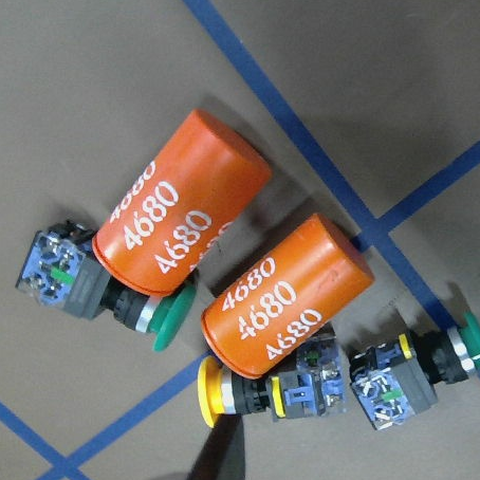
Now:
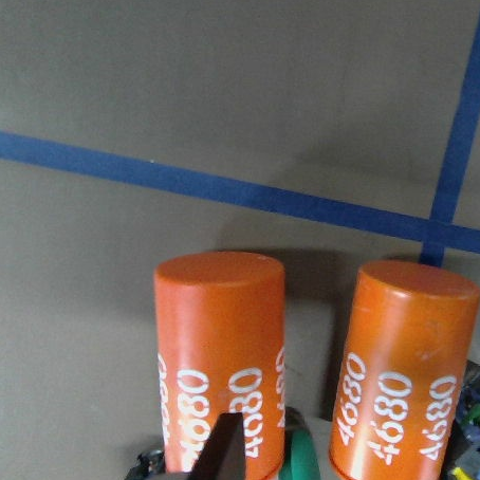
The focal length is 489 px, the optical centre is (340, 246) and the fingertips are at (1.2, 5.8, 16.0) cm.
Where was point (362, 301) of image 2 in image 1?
[303, 231]
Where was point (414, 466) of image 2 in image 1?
[256, 353]
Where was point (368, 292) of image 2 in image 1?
[312, 228]
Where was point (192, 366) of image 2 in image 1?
[175, 185]
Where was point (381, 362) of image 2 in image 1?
[286, 274]
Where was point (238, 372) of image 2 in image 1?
[198, 211]
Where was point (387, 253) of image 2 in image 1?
[336, 219]
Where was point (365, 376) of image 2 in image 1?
[269, 276]
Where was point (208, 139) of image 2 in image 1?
[287, 58]
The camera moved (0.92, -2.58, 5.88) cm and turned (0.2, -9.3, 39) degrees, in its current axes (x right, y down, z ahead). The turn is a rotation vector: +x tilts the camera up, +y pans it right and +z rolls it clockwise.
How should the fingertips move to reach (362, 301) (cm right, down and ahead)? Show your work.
Same point in image 1: (303, 231)
Lens distortion: small
Corrected for the turn = (303, 231) rotated by (-0.2, 9.3, -39) degrees = (376, 233)
Parallax in y = 233 - 301 = -68 px
Pixels from centre = 233 - 246 = -13 px
Depth = (focal length · move down - pixels from centre · move ahead) / parallax = (489 · (-2.58) - (-13) · 5.88) / (-68) = (-1261.62 - (-76.44)) / (-68) = -1185.18 / (-68) = 17.4 cm
Right of the camera = (x - centre x) · depth / focal length = (362 - 340) · 17.4 / 489 = 0.8 cm
Down from the camera = (y - centre y) · depth / focal length = (301 - 246) · 17.4 / 489 = 2.0 cm
From the fingertips = (right, down, depth) - fingertips = (0.8, 2.0, 17.4) - (1.2, 5.8, 16.0) = (-0.4, -3.8, 1.4) cm
If I closed now, would that point be between the fingertips? no
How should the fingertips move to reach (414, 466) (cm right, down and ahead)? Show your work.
Same point in image 1: (256, 353)
Lens distortion: small
Corrected for the turn = (256, 353) rotated by (-0.2, 9.3, -39) degrees = (416, 357)
Parallax in y = 357 - 466 = -109 px
Pixels from centre = 357 - 246 = 111 px
Depth = (focal length · move down - pixels from centre · move ahead) / parallax = (489 · (-2.58) - 111 · 5.88) / (-109) = (-1261.62 - 652.68) / (-109) = -1914.3 / (-109) = 17.6 cm
Right of the camera = (x - centre x) · depth / focal length = (414 - 340) · 17.6 / 489 = 2.7 cm
Down from the camera = (y - centre y) · depth / focal length = (466 - 246) · 17.6 / 489 = 7.9 cm
From the fingertips = (right, down, depth) - fingertips = (2.7, 7.9, 17.6) - (1.2, 5.8, 16.0) = (1.5, 2.1, 1.6) cm
If I closed now, would that point be between the fingertips? no
